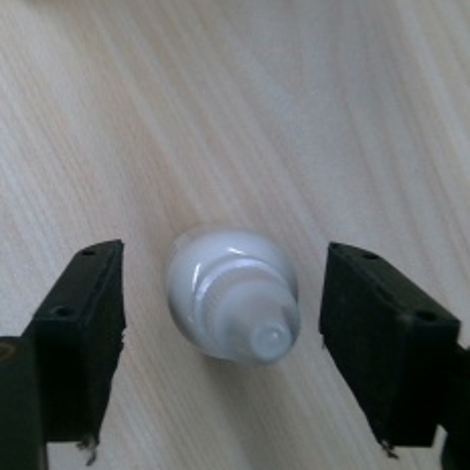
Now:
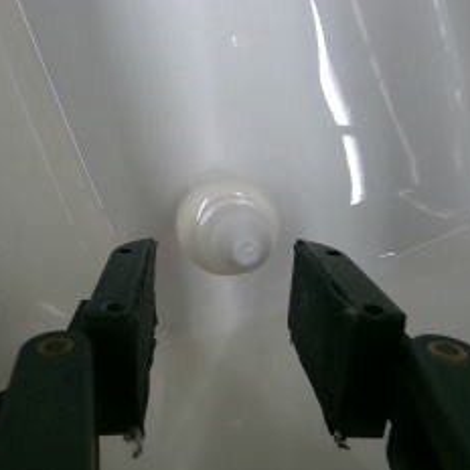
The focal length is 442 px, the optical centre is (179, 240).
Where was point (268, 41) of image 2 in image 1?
out of view
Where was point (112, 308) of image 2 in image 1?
on the gripper
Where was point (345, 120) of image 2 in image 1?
out of view
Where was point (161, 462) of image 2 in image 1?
[106, 208]
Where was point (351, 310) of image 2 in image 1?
on the gripper
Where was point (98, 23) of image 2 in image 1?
out of view
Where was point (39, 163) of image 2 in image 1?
out of view
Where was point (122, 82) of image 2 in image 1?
out of view
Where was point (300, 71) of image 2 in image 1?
out of view
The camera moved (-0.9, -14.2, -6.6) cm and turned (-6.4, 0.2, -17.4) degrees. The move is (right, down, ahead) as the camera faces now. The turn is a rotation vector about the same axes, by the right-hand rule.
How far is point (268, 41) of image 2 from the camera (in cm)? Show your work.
In image 1: out of view, so can't triangulate
Depth ≈ 17.3 cm
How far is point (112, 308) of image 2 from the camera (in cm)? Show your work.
In image 1: it moves with the camera, so can't triangulate
Depth ≈ 8.0 cm
